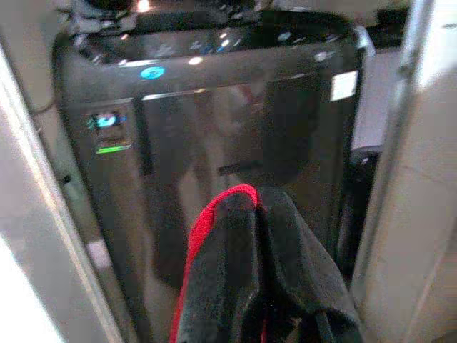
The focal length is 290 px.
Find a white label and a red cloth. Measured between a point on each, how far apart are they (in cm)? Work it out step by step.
White label: pixel (343, 82), depth ≈ 56.7 cm
Red cloth: pixel (202, 219), depth ≈ 10.5 cm
Difference in the image plane ≈ 30.3 cm
Depth difference = 56.7 − 10.5 = 46.2 cm
Total distance = √(difference in the image plane² + depth difference²) = √(30.3² + 46.2²) = 55.2 cm
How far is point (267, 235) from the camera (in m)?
0.071
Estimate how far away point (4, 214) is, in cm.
29.7
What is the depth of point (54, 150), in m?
0.418
